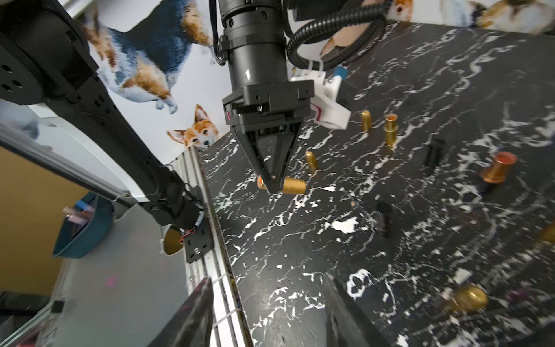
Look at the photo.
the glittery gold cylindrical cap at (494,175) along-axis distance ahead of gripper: 16cm.
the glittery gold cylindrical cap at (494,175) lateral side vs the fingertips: Right.
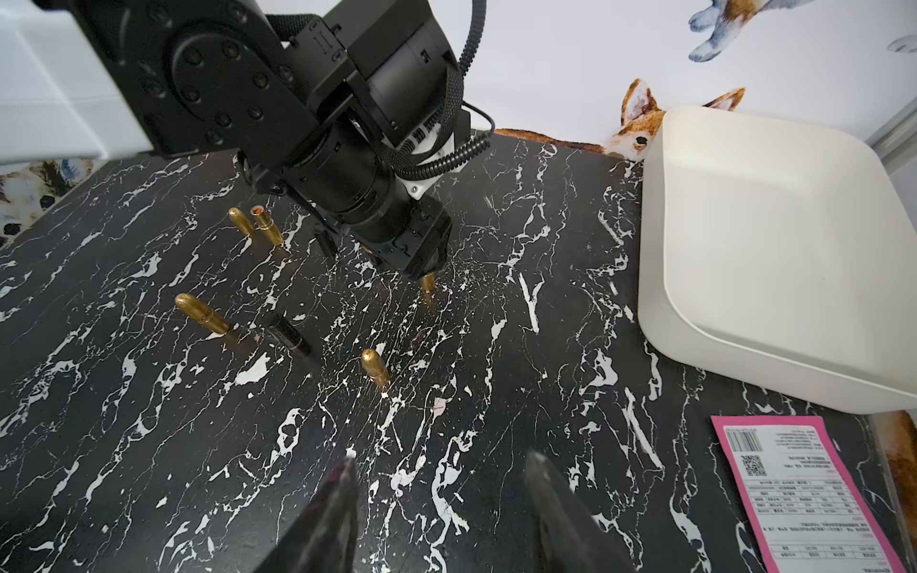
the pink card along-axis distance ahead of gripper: 11cm.
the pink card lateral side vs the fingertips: Right.
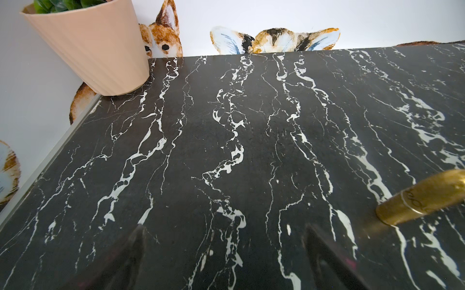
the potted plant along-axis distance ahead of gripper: 19cm.
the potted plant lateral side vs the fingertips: Left.
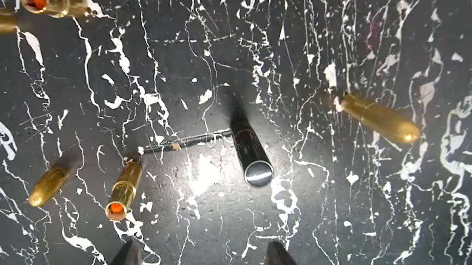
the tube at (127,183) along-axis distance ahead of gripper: 10cm.
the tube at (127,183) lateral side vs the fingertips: Left.
